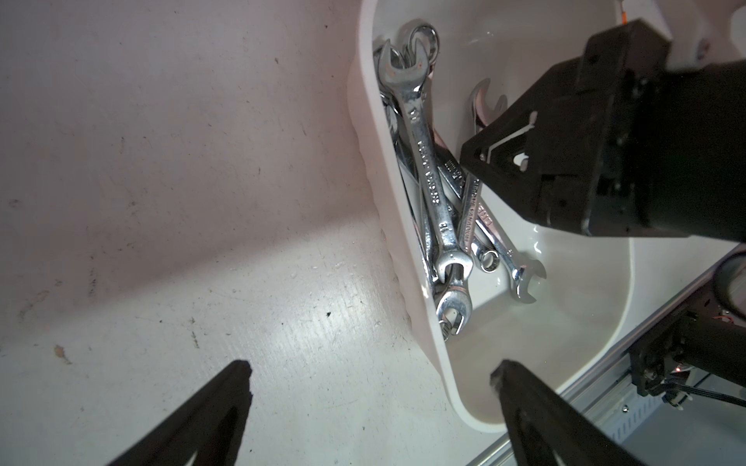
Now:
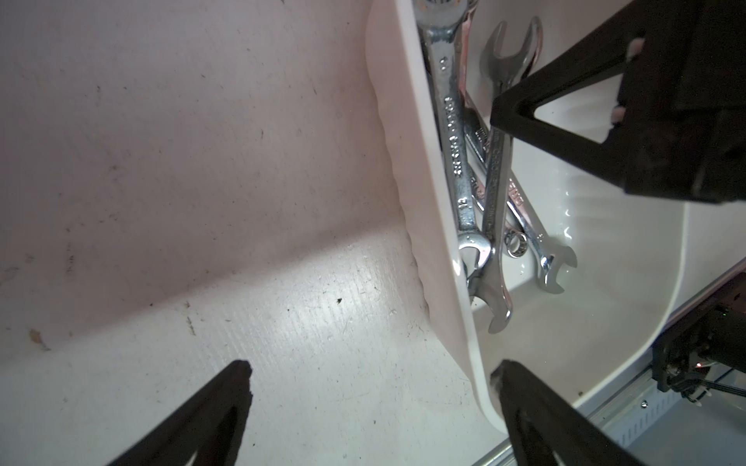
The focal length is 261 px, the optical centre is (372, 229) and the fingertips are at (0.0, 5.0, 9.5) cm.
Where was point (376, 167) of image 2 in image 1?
[359, 195]
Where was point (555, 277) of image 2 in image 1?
[526, 288]
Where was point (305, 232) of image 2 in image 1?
[297, 253]
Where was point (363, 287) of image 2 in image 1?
[350, 302]
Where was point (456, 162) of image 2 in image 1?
[433, 193]
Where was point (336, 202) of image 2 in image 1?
[324, 227]
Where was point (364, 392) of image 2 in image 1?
[353, 399]
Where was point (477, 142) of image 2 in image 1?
[450, 177]
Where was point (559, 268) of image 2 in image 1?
[530, 279]
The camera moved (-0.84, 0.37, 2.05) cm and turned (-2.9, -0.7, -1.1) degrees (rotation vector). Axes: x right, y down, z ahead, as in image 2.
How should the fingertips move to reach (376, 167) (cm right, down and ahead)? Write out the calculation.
Same point in image 1: (359, 195)
Lens distortion: small, but non-square pixels can throw off triangulation
Depth ≈ 15.1 cm
Right of the camera ≈ 0.2 cm
Down from the camera ≈ -3.4 cm
From the fingertips = (right, down, depth) − fingertips = (0.2, -3.4, 15.1) − (0.0, 5.0, 9.5) = (0.2, -8.4, 5.6) cm
Is that point where the fingertips would close? no
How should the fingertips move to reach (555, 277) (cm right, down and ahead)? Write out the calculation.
Same point in image 1: (526, 288)
Lens distortion: small
Corrected for the turn = (526, 288) rotated by (2.9, 0.7, 1.1) degrees = (528, 278)
Disparity in x = 528 − 555 = -27 px
Pixels from centre = 528 − 372 = 156 px
Depth = (focal length × move right − pixels from centre × move ahead) / disparity = (261 × (-0.84) − 156 × 2.05) / (-27) = (-219.24 − 319.8) / (-27) = -539.04 / (-27) = 20.0 cm
Right of the camera ≈ 14.0 cm
Down from the camera ≈ 3.5 cm
From the fingertips = (right, down, depth) − fingertips = (14.0, 3.5, 20.0) − (0.0, 5.0, 9.5) = (14.0, -1.5, 10.5) cm
Is that point where the fingertips would close? no
